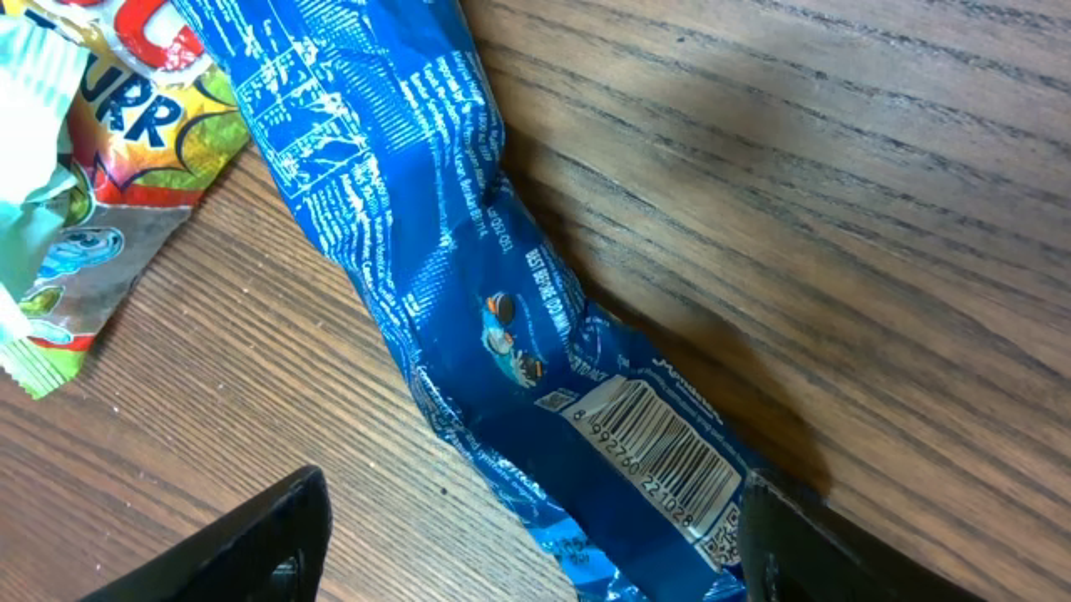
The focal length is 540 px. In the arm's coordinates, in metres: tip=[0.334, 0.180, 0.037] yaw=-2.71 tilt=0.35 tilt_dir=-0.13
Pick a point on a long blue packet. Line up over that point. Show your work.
Long blue packet: pixel (593, 437)
Spot straight below the gripper: (529, 495)
Offset right in the image ≈ 0.009 m
Offset up in the image ≈ 0.007 m
Image right, in the arm's axes = (cos(yaw), sin(yaw)) = (cos(-2.71), sin(-2.71)) = (-0.908, -0.418)
Image up, in the arm's axes = (-sin(yaw), cos(yaw)) = (0.418, -0.908)
Move = offset right × image right + offset up × image up = 0.009 × (-0.908, -0.418) + 0.007 × (0.418, -0.908) = (-0.005, -0.010) m
Target = tip + move = (0.334, 0.180) + (-0.005, -0.010) = (0.329, 0.170) m
Length of the move = √((-0.005)² + (-0.010)²) = 0.011 m
Already lined up (within 0.02 m)? 0.011 < 0.02, so yes
